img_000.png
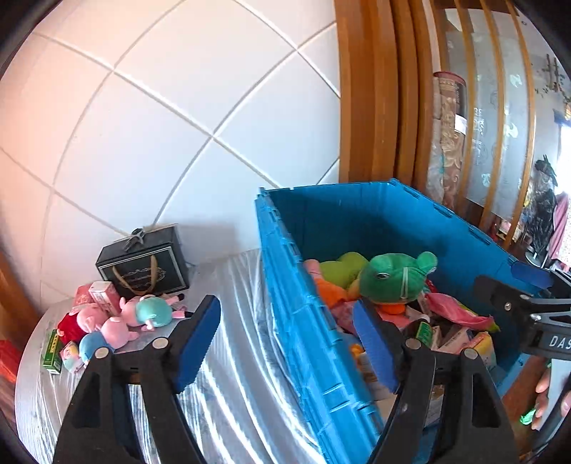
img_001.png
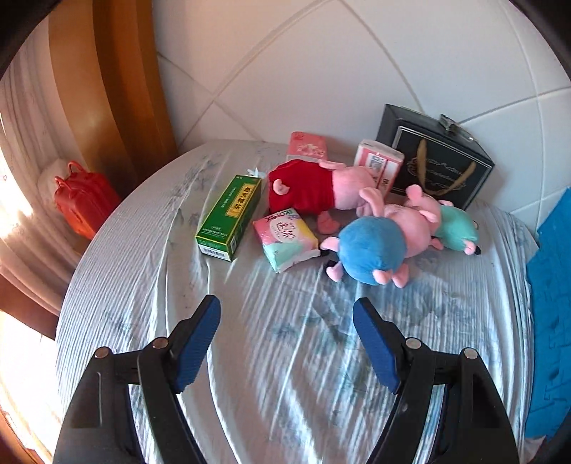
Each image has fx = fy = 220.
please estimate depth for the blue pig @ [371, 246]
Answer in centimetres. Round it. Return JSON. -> {"answer_cm": 27}
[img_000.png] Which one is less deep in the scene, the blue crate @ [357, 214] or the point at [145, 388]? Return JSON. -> {"answer": "point at [145, 388]"}
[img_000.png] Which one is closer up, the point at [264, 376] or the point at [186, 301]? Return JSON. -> {"answer": "point at [264, 376]"}
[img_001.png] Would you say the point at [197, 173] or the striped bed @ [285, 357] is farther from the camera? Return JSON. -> {"answer": "point at [197, 173]"}
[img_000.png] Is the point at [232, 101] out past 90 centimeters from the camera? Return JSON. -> {"answer": false}
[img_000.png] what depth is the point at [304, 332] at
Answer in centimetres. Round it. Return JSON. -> {"answer_cm": 21}
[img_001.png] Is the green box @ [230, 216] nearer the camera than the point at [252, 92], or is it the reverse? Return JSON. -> {"answer": "green box @ [230, 216]"}
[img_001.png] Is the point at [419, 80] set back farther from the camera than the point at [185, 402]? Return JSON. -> {"answer": true}
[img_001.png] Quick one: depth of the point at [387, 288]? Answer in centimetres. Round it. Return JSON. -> {"answer_cm": 32}
